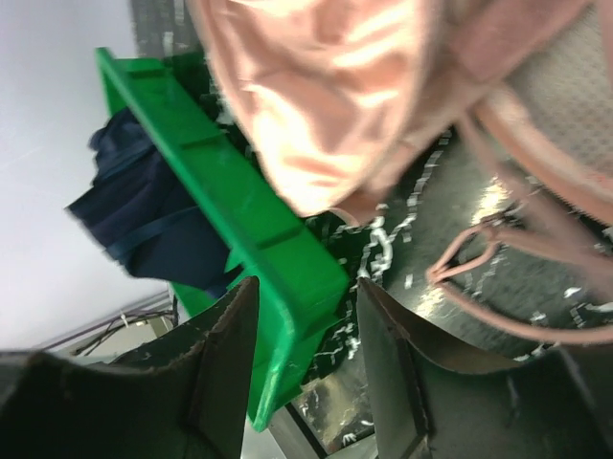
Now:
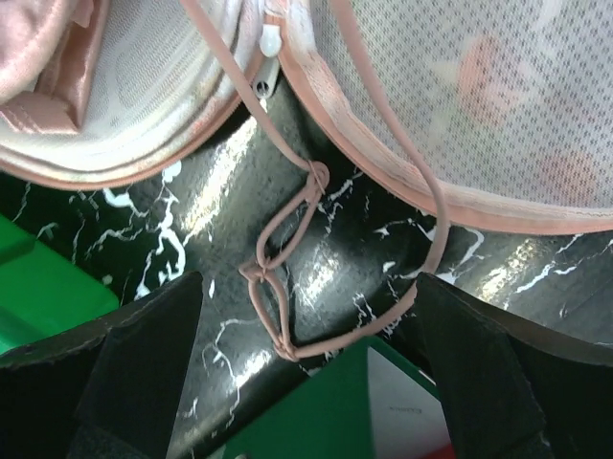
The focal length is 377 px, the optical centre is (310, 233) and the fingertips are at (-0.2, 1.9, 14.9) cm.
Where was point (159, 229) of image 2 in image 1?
[371, 228]
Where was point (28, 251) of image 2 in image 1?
[298, 233]
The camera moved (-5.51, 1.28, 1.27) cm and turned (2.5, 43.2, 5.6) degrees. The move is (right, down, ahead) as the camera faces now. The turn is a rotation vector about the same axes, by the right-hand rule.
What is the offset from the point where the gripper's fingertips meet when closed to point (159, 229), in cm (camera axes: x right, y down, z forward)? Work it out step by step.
Same point in image 1: (371, 228)
Lens distortion: small
Without the rotation = (371, 228) rotated by (-2.5, -43.2, -5.6) degrees = (56, 255)
Parallax in x = 56 - 159 = -103 px
Pixels from centre = 56 - 310 = -254 px
Depth = (focal length * move right - pixels from centre * move ahead) / parallax = (377 * (-5.51) - (-254) * 1.27) / (-103) = (-2077.27 - (-322.58)) / (-103) = -1754.69 / (-103) = 17.0 cm
Right of the camera = (x - centre x) * depth / focal length = (159 - 310) * 17.0 / 377 = -6.8 cm
Down from the camera = (y - centre y) * depth / focal length = (229 - 233) * 17.0 / 377 = -0.2 cm
From the fingertips = (right, down, depth) - fingertips = (-6.8, -0.2, 17.0) - (-0.2, 1.9, 14.9) = (-6.6, -2.1, 2.1) cm
Would closing now pinch that exact spot? no
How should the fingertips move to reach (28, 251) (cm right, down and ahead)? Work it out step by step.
Same point in image 1: (298, 233)
Lens distortion: small
Without the rotation = (298, 233) rotated by (-2.5, -43.2, -5.6) degrees = (-66, 274)
Parallax in x = -66 - 28 = -94 px
Pixels from centre = -66 - 310 = -376 px
Depth = (focal length * move right - pixels from centre * move ahead) / parallax = (377 * (-5.51) - (-376) * 1.27) / (-94) = (-2077.27 - (-477.52)) / (-94) = -1599.75 / (-94) = 17.0 cm
Right of the camera ~ -12.9 cm
Down from the camera ~ 0.8 cm
From the fingertips = (right, down, depth) - fingertips = (-12.9, 0.8, 17.0) - (-0.2, 1.9, 14.9) = (-12.7, -1.1, 2.1) cm
Would closing now pinch that exact spot? no
